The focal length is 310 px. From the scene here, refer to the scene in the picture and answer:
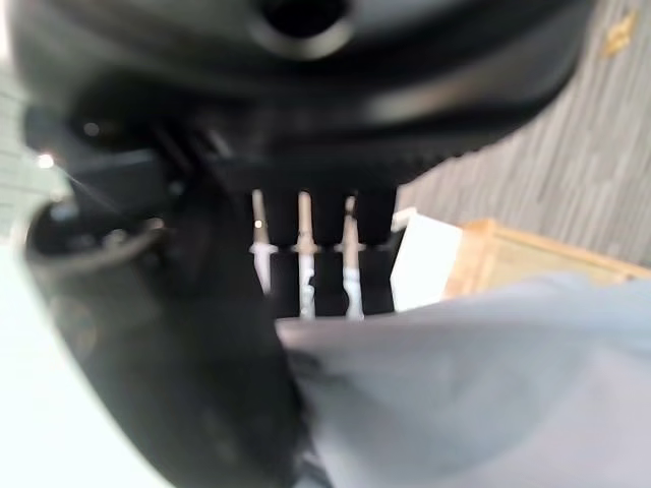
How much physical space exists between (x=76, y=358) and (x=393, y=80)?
7.8 cm

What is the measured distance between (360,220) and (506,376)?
0.075 meters

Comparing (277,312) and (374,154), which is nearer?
(374,154)

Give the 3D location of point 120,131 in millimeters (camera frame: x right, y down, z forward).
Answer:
(-36, -22, 55)

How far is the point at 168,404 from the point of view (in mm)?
66

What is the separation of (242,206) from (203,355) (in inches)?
1.44

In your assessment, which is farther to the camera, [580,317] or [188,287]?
[580,317]

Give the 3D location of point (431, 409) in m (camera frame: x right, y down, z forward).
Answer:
(0.030, 0.043, 0.086)

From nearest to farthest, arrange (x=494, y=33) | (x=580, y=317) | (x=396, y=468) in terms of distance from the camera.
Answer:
(x=494, y=33)
(x=396, y=468)
(x=580, y=317)

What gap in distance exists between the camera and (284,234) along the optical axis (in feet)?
0.418

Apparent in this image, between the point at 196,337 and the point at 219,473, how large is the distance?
0.037 m

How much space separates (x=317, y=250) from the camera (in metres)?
0.128

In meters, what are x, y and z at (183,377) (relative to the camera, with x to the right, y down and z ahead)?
(-0.030, 0.026, 0.065)

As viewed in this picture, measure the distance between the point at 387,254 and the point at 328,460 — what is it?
0.268 ft

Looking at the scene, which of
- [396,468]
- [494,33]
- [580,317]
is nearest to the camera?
[494,33]

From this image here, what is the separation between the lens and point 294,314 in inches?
4.93

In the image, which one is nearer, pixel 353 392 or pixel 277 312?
pixel 353 392

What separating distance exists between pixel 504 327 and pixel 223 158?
0.100m

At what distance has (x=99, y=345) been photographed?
0.061m

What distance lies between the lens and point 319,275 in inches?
5.10

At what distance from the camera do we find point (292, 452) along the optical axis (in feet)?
0.272

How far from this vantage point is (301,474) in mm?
90

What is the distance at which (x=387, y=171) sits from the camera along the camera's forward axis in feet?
0.232
